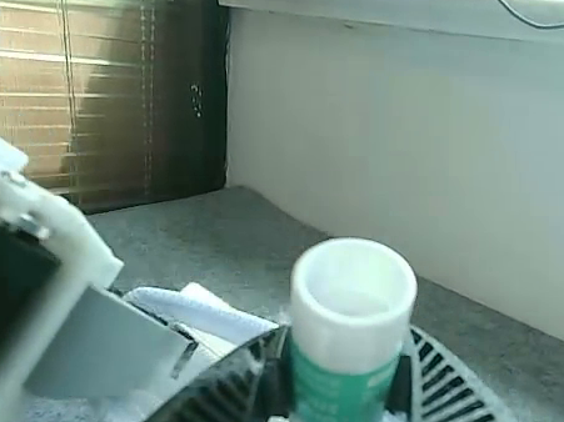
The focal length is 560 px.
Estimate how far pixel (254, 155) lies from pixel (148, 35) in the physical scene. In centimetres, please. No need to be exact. 20 cm
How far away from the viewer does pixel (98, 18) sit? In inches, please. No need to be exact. 27 in
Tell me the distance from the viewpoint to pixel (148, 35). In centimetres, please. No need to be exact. 72 cm
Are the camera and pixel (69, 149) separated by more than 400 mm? Yep
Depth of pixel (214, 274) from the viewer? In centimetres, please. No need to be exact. 59 cm
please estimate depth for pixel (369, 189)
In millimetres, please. 652 mm
